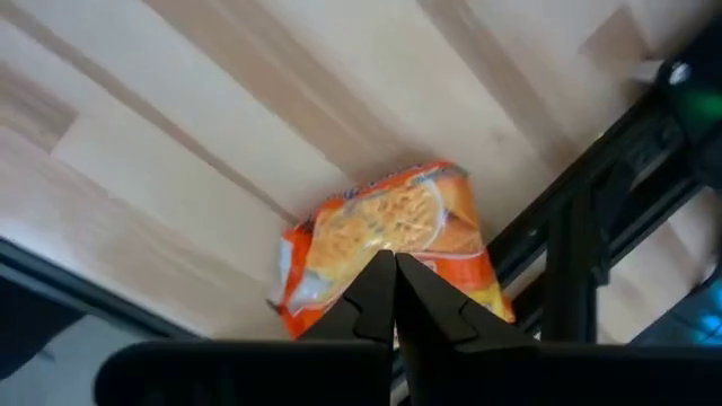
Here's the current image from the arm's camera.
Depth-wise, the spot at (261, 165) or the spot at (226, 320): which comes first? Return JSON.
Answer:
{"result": "spot at (261, 165)"}
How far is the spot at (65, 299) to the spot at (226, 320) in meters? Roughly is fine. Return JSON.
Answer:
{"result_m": 0.09}
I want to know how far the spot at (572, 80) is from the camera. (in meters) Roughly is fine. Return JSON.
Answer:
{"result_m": 0.22}
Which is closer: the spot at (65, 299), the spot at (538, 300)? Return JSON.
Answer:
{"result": "spot at (65, 299)"}
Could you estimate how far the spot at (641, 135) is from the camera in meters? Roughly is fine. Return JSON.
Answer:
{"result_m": 0.22}
